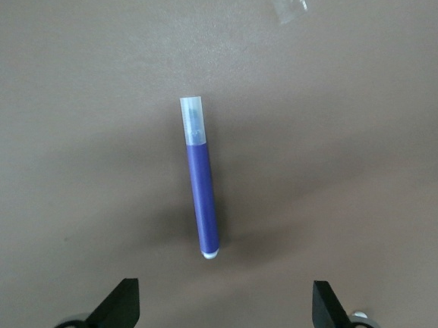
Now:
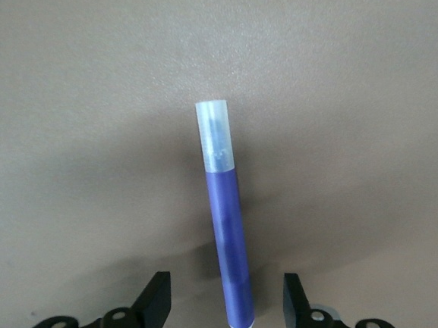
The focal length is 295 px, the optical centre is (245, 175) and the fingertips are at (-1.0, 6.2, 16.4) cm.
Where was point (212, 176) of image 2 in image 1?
[190, 148]
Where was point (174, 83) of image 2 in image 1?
[165, 83]
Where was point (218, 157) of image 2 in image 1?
[194, 135]
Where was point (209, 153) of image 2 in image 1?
[188, 132]
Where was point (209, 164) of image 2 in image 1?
[189, 139]
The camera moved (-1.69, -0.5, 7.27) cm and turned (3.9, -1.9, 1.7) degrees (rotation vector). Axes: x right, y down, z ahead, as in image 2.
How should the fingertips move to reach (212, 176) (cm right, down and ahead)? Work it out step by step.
In image 1: (190, 148)
Lens distortion: small
Without the rotation = (190, 148) rotated by (-3.9, 1.9, -1.7) degrees = (200, 170)
Shift in x = 200 - 212 = -12 px
Pixels from centre = 200 - 245 = -45 px
Depth = (focal length * move right - pixels from centre * move ahead) / shift = (295 * (-1.69) - (-45) * 7.27) / (-12) = (-498.55 - (-327.15)) / (-12) = -171.4 / (-12) = 14.3 cm
Right of the camera = (x - centre x) * depth / focal length = (212 - 245) * 14.3 / 295 = -1.6 cm
Down from the camera = (y - centre y) * depth / focal length = (176 - 175) * 14.3 / 295 = 0.0 cm
Offset = (right, down, depth) - fingertips = (-1.6, 0.0, 14.3) - (-1.0, 6.2, 16.4) = (-0.6, -6.2, -2.1) cm
Is that point where the fingertips would close? no
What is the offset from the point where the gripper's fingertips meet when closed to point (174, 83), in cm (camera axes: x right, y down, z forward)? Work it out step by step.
In image 1: (165, 83)
Lens distortion: small
Without the rotation = (165, 83) rotated by (-3.9, 1.9, -1.7) degrees = (174, 107)
Shift in y = 107 - 83 = 24 px
Pixels from centre = 107 - 175 = -68 px
Depth = (focal length * move down - pixels from centre * move ahead) / shift = (295 * (-0.5) - (-68) * 7.27) / 24 = (-147.5 - (-494.36)) / 24 = 346.86 / 24 = 14.5 cm
Right of the camera = (x - centre x) * depth / focal length = (174 - 245) * 14.5 / 295 = -3.5 cm
Down from the camera = (y - centre y) * depth / focal length = (83 - 175) * 14.5 / 295 = -4.5 cm
Offset = (right, down, depth) - fingertips = (-3.5, -4.5, 14.5) - (-1.0, 6.2, 16.4) = (-2.5, -10.7, -1.9) cm
Is that point where the fingertips would close? no
